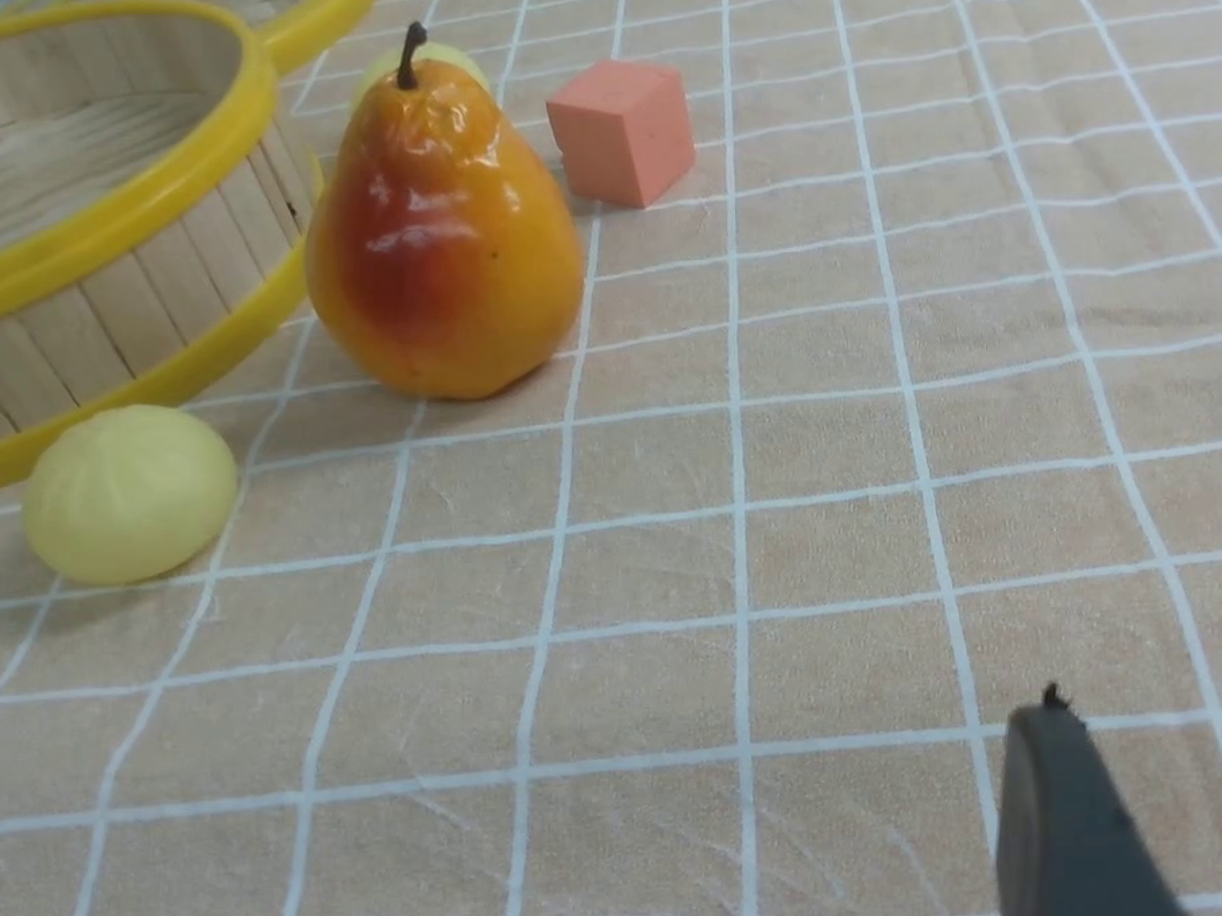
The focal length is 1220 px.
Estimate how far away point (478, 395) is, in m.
0.359
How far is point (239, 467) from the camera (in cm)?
36.3
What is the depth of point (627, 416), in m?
0.346
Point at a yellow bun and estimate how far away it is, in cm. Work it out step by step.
Position in the image: (128, 494)
Edges: (90, 418), (167, 571)
Apparent size = sqrt((167 - 90)**2 + (571 - 418)**2) = 171 px
Actual size ~ 4.5 cm
Depth = focal length * actual size / apparent size = 1220 * 4.5 / 171 = 32.1 cm
